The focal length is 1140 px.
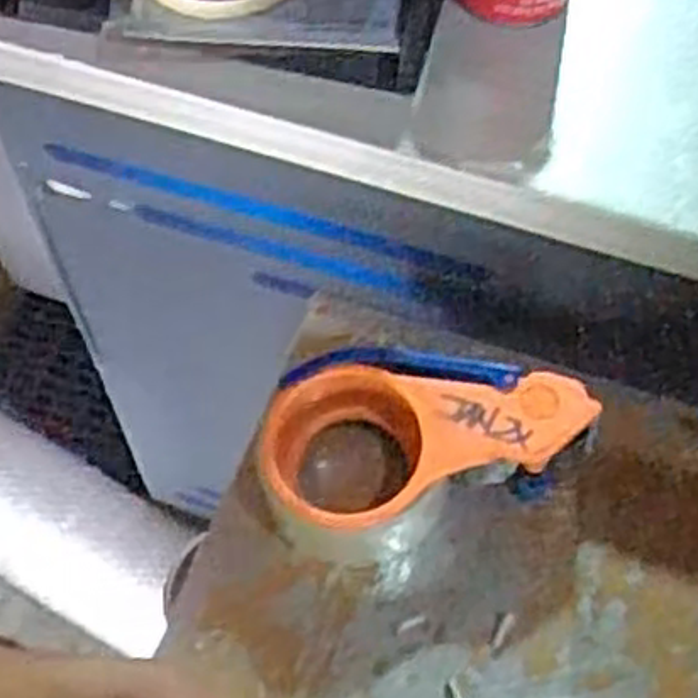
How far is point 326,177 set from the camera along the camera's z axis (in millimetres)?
605

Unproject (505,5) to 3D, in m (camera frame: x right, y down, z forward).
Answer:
(0.083, -0.181, 0.588)

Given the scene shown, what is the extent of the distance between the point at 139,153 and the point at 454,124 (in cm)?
19.4

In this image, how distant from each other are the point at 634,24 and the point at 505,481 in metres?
0.250

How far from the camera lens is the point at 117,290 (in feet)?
2.809

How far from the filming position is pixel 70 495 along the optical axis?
50.10 inches

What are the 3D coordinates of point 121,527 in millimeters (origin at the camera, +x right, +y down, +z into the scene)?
(-252, 196, 1274)

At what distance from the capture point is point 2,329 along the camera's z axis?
1.502m

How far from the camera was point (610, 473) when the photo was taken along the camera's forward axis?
0.581 meters

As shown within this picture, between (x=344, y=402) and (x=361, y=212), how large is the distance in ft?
0.373

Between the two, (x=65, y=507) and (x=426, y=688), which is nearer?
(x=426, y=688)

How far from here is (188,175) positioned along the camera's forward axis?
2.153ft

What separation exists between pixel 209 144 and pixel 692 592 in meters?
0.335

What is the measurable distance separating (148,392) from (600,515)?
537 millimetres

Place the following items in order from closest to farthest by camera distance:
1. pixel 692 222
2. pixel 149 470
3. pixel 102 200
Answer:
pixel 692 222
pixel 102 200
pixel 149 470

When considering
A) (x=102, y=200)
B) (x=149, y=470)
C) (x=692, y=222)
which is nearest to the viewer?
(x=692, y=222)

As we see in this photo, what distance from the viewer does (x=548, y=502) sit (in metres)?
0.575

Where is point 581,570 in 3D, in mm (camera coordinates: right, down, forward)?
(112, 106, 560)

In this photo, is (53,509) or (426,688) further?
(53,509)

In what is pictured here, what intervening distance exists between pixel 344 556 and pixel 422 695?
7.4 centimetres

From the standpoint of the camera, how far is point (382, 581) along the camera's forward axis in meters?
0.562

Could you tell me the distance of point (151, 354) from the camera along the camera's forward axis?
954mm

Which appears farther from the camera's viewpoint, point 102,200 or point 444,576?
point 102,200
